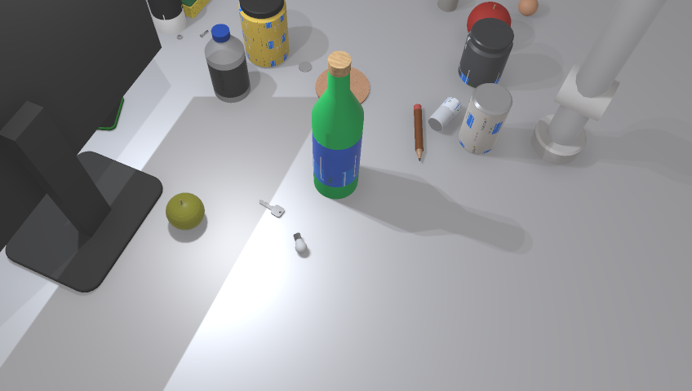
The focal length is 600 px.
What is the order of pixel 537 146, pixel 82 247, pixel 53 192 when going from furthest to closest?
pixel 537 146
pixel 82 247
pixel 53 192

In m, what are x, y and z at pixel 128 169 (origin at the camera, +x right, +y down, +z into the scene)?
(-0.367, -0.045, 1.014)

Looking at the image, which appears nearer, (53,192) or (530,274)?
(53,192)

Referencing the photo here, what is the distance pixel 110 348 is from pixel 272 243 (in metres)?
0.283

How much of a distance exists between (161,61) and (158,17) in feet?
0.271

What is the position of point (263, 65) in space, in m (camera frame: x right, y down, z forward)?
(-0.155, -0.246, 1.134)

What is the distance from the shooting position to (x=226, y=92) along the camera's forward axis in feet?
3.527

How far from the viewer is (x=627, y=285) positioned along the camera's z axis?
94.9 cm

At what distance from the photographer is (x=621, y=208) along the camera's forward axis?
101.7cm

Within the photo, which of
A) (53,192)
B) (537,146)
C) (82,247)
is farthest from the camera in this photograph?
(537,146)

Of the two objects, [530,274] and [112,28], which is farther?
[530,274]

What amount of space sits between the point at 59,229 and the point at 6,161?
22.7 centimetres

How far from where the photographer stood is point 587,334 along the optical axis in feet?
2.981

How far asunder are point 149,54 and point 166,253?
0.321 m

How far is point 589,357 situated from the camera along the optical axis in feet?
2.925

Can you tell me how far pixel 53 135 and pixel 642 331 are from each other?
88.8cm

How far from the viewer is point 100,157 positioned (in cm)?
102.4

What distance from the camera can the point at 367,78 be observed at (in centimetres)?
113.9

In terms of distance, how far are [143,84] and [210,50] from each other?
0.612 feet

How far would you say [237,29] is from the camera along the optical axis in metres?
1.189

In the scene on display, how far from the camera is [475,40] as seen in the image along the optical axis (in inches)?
41.23

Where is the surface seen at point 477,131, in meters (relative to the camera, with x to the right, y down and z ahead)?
(0.220, -0.107, 1.004)

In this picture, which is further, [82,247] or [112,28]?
[82,247]
